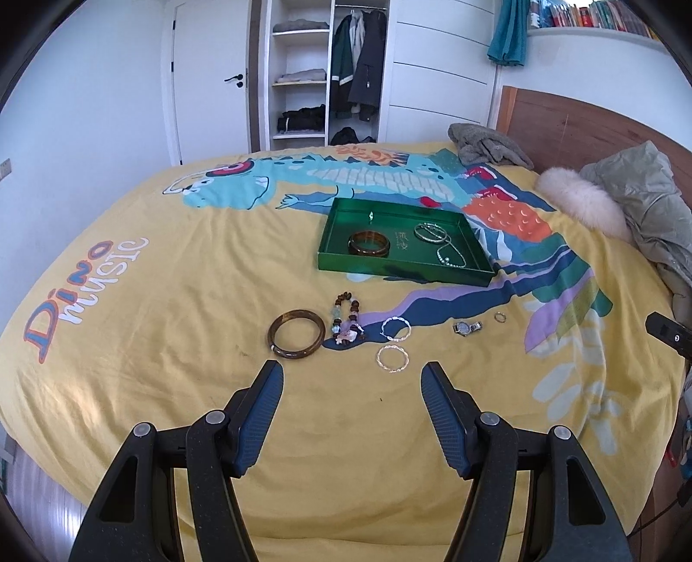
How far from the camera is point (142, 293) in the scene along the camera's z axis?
36.3 centimetres

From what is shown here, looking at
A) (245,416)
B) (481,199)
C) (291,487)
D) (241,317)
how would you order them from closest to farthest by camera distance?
(245,416)
(291,487)
(241,317)
(481,199)

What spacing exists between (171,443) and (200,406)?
23.2 cm

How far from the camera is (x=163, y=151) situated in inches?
68.15

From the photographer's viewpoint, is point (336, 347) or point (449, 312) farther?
point (449, 312)

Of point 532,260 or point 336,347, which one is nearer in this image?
point 336,347

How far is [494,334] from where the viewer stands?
0.355 metres

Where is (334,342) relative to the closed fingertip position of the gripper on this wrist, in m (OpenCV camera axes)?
(-0.022, 0.027, 0.209)

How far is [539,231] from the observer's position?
1.680 feet

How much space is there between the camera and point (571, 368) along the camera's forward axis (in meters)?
0.291

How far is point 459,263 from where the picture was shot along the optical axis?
0.471 m

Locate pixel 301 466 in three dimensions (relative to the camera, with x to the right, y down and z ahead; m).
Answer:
(-0.050, 0.169, 0.221)

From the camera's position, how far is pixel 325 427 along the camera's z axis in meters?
0.254

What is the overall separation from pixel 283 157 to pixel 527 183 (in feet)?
3.046

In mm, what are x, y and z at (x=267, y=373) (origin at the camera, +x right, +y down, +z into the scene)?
(-34, 32, 100)

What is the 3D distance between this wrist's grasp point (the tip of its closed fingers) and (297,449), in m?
0.169

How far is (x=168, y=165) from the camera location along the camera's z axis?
186.7 centimetres

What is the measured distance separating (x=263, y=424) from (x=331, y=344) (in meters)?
0.253

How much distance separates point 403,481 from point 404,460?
0.023 meters

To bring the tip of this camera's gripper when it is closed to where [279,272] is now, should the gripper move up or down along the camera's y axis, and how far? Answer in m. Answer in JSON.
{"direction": "up", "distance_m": 0.071}

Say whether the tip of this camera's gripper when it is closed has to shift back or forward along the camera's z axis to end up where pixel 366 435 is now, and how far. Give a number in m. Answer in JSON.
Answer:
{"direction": "forward", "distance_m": 0.120}

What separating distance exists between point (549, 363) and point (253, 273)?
0.486 meters

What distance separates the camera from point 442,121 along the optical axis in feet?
4.522

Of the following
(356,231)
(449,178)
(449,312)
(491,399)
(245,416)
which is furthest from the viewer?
(449,178)

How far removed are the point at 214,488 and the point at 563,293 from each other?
560mm

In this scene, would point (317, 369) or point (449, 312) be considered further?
point (449, 312)

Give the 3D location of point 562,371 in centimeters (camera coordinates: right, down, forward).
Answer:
(31.1, 11.3, 29.0)
